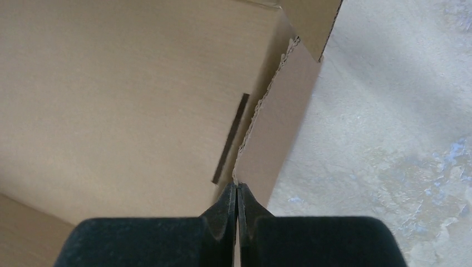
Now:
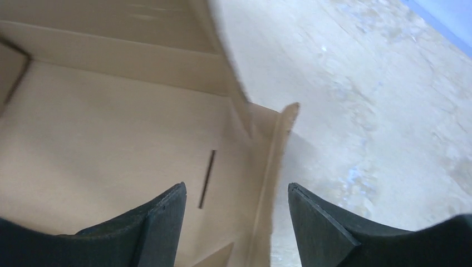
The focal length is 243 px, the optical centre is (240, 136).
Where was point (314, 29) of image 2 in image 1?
out of view
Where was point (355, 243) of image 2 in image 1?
on the gripper
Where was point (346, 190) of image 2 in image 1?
[441, 172]
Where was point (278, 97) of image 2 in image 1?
[359, 19]
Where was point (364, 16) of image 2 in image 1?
out of view
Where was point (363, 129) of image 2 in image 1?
out of view
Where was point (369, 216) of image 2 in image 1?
[468, 212]
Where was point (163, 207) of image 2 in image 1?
on the gripper
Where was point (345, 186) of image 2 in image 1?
[440, 166]
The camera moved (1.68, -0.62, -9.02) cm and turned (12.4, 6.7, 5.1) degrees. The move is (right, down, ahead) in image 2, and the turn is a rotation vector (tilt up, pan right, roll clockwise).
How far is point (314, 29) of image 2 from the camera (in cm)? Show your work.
Match in image 1: out of view, so can't triangulate
Depth by eye ≈ 33.1 cm
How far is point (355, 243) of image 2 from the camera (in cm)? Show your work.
Match in image 1: it moves with the camera, so can't triangulate
Depth by eye ≈ 6.2 cm
